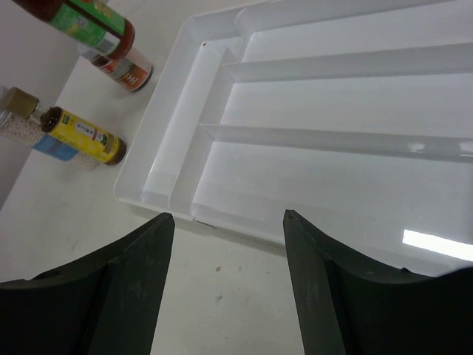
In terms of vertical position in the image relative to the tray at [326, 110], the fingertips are further down.
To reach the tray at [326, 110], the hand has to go right.
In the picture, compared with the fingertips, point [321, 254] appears lower.
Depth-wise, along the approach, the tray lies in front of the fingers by 15.8 cm.
